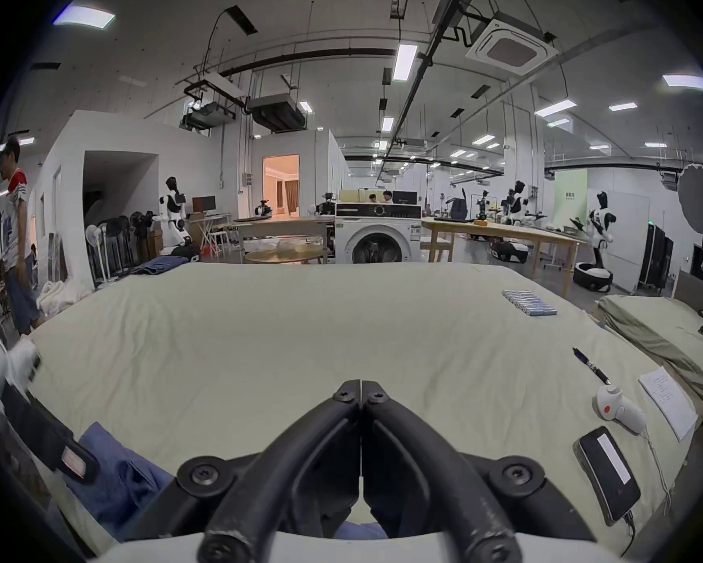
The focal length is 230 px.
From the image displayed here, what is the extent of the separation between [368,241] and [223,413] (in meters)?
1.422

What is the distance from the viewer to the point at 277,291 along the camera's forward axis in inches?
28.22

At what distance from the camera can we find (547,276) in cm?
279.2

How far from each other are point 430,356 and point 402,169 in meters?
8.550

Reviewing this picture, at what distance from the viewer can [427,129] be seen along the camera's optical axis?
743.3cm

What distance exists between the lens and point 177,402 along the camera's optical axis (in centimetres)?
26.4

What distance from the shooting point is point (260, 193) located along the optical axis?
613.4 cm

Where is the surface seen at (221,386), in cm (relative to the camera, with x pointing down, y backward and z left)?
(17.7, -31.7, 22.3)

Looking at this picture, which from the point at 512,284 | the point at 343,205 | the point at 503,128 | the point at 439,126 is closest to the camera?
the point at 512,284

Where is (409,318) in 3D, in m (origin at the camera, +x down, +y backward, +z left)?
(0.091, -0.548, -0.144)

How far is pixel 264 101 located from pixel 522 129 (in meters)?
6.970

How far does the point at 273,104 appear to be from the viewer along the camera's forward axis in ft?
13.181

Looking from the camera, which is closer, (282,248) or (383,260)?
(383,260)

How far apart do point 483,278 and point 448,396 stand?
69.2 cm

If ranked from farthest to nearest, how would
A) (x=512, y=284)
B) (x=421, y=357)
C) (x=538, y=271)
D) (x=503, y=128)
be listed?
(x=503, y=128) → (x=538, y=271) → (x=512, y=284) → (x=421, y=357)

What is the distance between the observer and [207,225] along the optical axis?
419.9cm

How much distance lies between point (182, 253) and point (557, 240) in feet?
16.139

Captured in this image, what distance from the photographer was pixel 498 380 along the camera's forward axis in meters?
0.314

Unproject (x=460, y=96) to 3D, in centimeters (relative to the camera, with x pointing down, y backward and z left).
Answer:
(-668.5, -567.9, -382.8)

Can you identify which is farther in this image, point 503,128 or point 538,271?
point 503,128

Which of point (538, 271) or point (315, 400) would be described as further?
point (538, 271)

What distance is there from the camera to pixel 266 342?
1.464ft

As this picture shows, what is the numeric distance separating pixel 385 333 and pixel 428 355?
11.2 cm
